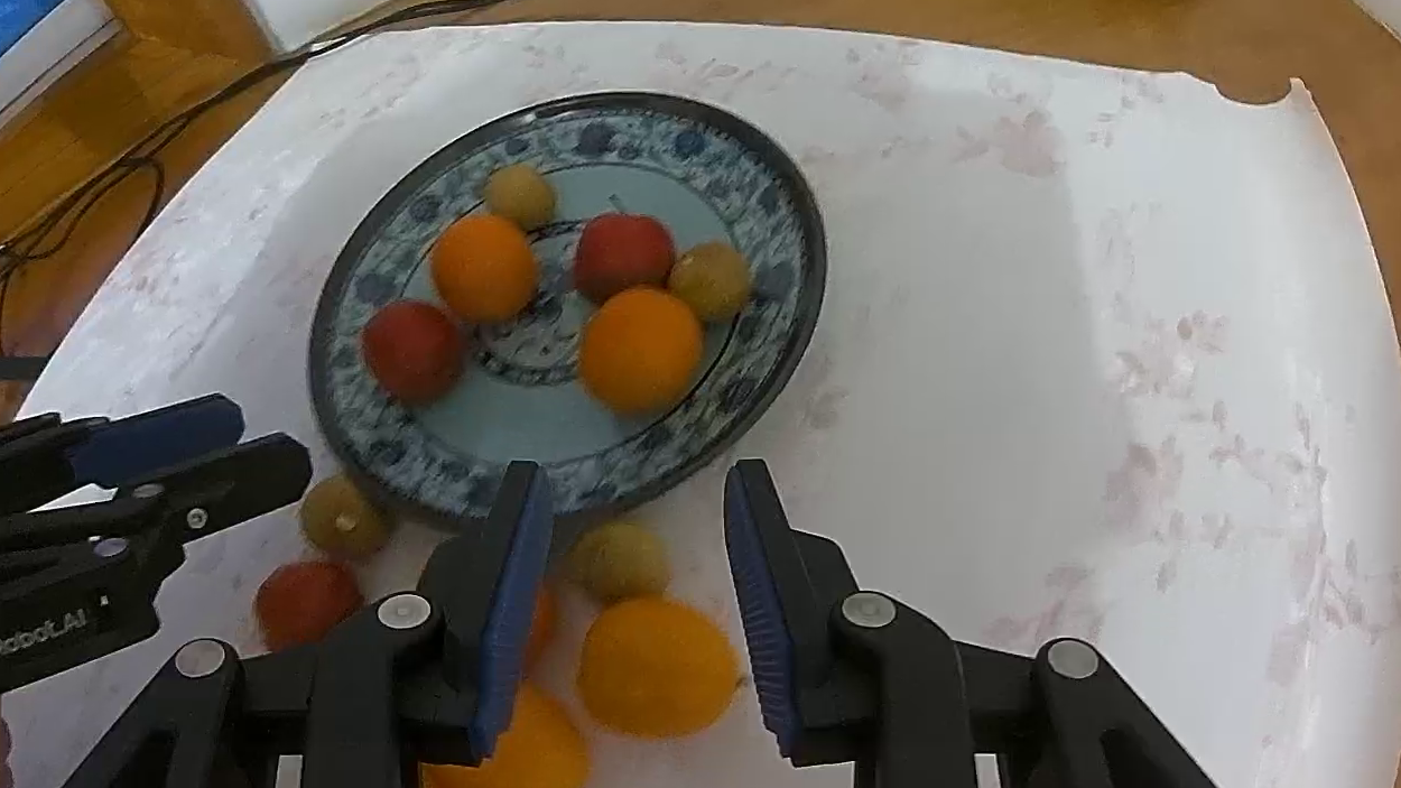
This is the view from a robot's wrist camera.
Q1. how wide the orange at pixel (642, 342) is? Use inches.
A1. 1.3 inches

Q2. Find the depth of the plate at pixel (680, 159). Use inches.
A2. 9.8 inches

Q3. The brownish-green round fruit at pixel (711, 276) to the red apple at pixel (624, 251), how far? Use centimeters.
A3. 2.6 centimeters

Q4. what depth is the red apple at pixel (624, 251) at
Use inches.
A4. 7.8 inches

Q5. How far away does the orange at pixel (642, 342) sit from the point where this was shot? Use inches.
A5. 7.0 inches

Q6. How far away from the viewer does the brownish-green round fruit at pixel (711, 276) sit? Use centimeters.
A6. 19.3 centimeters

